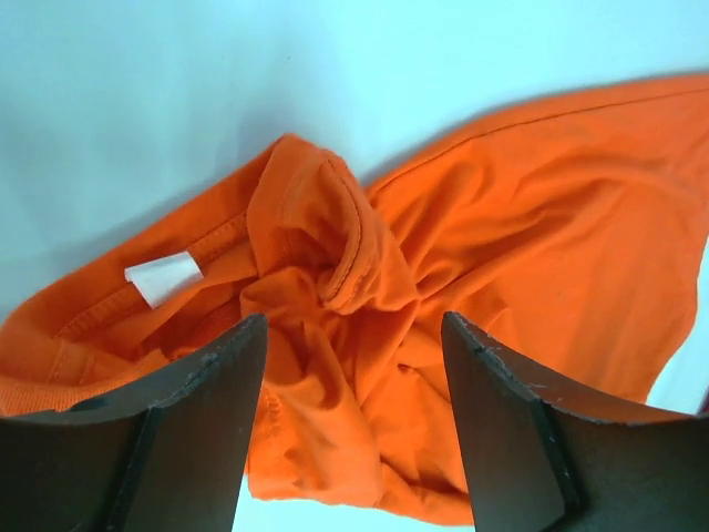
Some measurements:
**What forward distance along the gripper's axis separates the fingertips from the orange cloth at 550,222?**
12.6 centimeters

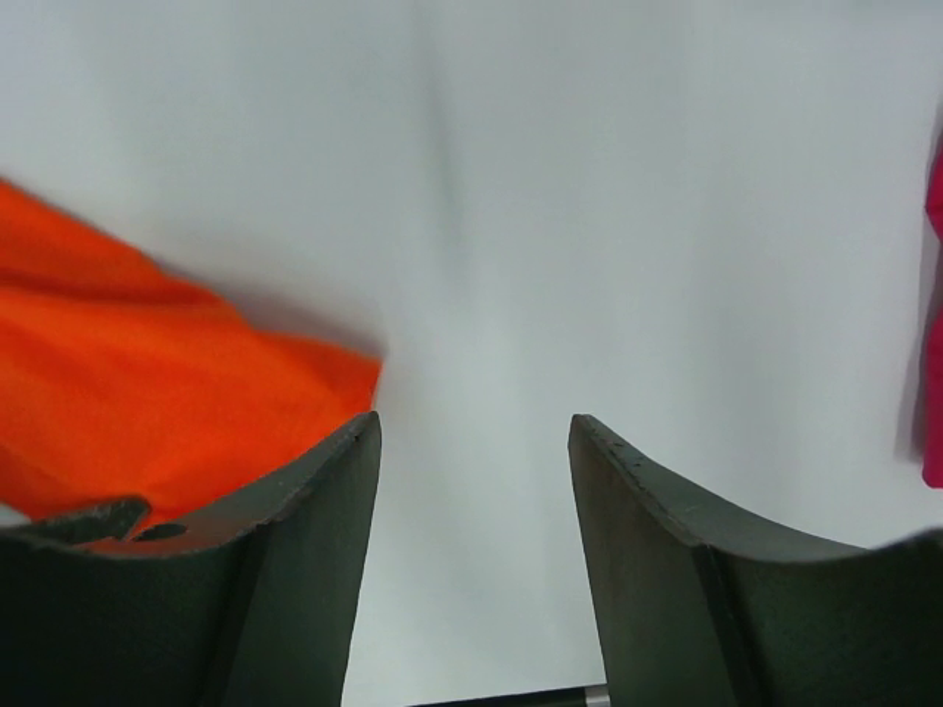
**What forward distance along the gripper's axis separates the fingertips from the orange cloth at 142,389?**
10.3 centimeters

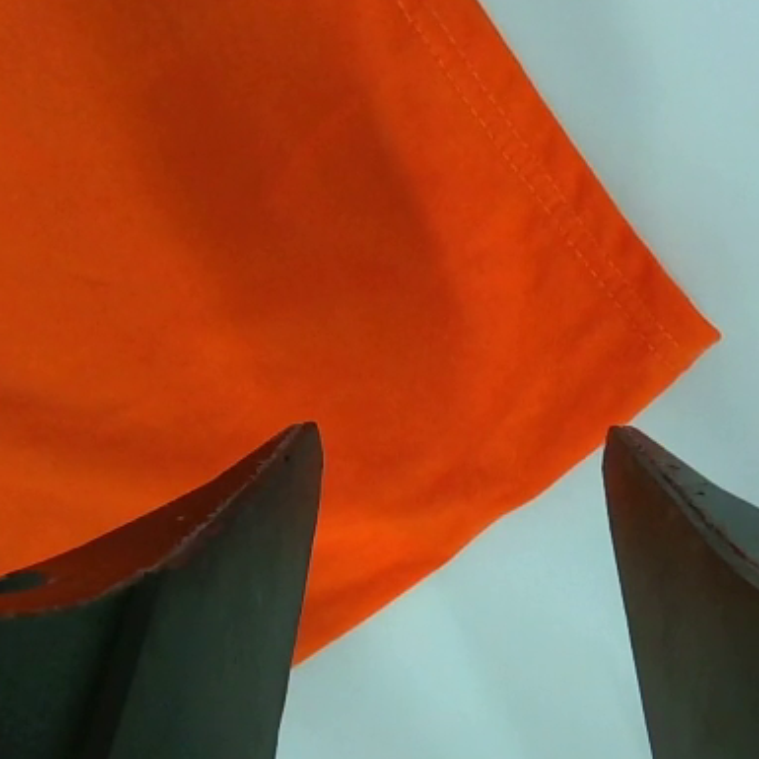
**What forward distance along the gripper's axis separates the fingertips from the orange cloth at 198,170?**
8.9 centimeters

